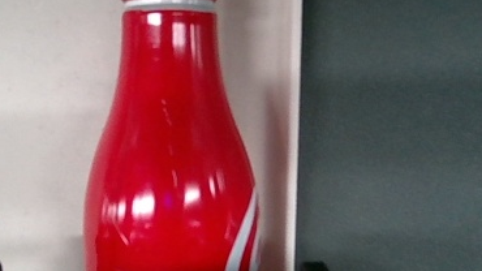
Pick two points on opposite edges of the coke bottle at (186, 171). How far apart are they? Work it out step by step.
Actual span ≈ 4.8 cm
Opposite edges: (90, 171), (253, 171)
Span in pixels = 253 − 90 = 163 px
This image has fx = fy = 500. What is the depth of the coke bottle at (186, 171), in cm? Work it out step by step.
Depth = focal length × actual span / span in pixels = 500 × 4.8 / 163 = 14.7 cm
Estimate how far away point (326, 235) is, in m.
0.18
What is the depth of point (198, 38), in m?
0.14
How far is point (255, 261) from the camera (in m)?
0.15
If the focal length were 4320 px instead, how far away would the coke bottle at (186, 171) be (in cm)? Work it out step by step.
Depth = focal length × actual span / span in pixels = 4320 × 4.8 / 163 = 127.2 cm
